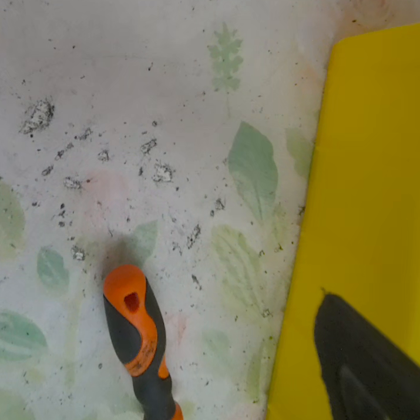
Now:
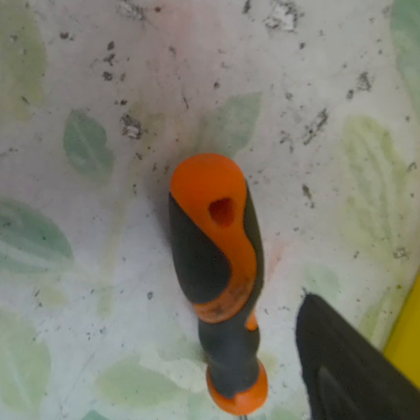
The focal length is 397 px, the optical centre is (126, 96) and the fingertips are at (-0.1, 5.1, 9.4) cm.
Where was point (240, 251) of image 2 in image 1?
[146, 325]
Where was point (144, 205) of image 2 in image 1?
[90, 302]
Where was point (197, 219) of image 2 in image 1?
[118, 308]
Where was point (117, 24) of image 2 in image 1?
[65, 193]
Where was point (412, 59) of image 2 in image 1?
[246, 186]
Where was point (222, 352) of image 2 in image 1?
[146, 396]
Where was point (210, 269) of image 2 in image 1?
[129, 339]
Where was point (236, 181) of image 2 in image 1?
[139, 281]
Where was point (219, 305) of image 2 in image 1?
[138, 362]
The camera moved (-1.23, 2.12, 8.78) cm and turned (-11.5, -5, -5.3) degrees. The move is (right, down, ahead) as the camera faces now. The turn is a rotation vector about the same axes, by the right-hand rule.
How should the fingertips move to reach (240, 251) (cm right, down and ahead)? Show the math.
Same point in image 1: (146, 325)
Lens distortion: small
Without the rotation = (146, 325) rotated by (11.5, 5, 5.3) degrees = (162, 232)
Shift in x = 162 - 240 = -78 px
Pixels from centre = 162 - 126 = 36 px
Depth = (focal length * move right - pixels from centre * move ahead) / shift = (397 * (-1.23) - 36 * 8.78) / (-78) = (-488.31 - 316.08) / (-78) = -804.39 / (-78) = 10.3 cm
Right of the camera: about 3.0 cm
Down from the camera: about 3.8 cm
Offset = (right, down, depth) - fingertips = (3.0, 3.8, 10.3) - (-0.1, 5.1, 9.4) = (3.1, -1.3, 0.9) cm
Would closing now pinch that exact spot? maybe
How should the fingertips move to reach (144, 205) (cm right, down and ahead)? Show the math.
Same point in image 1: (90, 302)
Lens distortion: small
Without the rotation = (90, 302) rotated by (11.5, 5, 5.3) degrees = (112, 206)
Shift in x = 112 - 144 = -32 px
Pixels from centre = 112 - 126 = -14 px
Depth = (focal length * move right - pixels from centre * move ahead) / shift = (397 * (-1.23) - (-14) * 8.78) / (-32) = (-488.31 - (-122.92)) / (-32) = -365.39 / (-32) = 11.4 cm
Right of the camera: about 0.5 cm
Down from the camera: about 2.9 cm
Offset = (right, down, depth) - fingertips = (0.5, 2.9, 11.4) - (-0.1, 5.1, 9.4) = (0.6, -2.2, 2.0) cm
Would closing now pinch that exact spot? no
